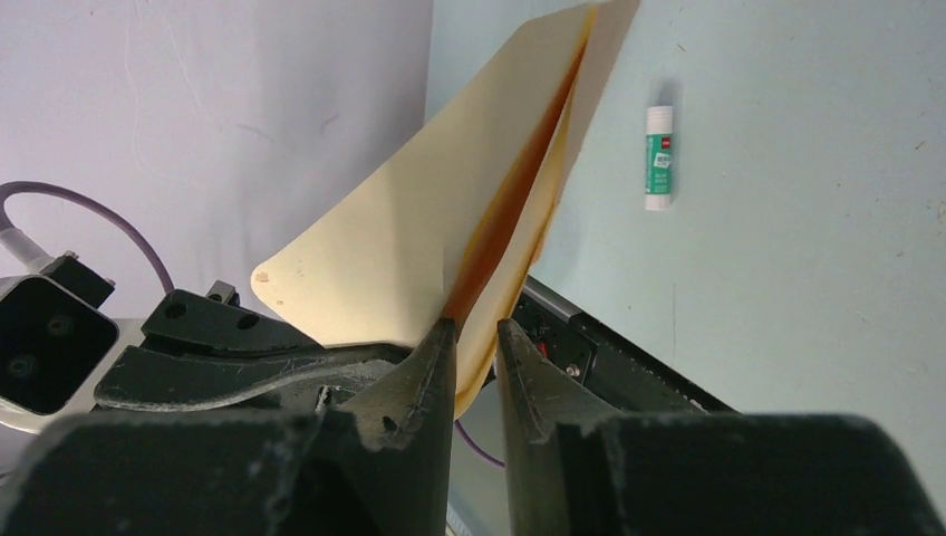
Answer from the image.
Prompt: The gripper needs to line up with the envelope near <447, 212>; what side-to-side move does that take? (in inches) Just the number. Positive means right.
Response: -0.3

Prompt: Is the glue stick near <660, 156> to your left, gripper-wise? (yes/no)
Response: no

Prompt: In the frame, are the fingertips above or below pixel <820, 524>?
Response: above

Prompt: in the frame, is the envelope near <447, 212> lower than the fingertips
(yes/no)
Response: no

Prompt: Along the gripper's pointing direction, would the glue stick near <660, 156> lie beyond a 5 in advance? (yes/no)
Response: yes

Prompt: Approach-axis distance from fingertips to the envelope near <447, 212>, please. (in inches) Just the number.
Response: 0.4

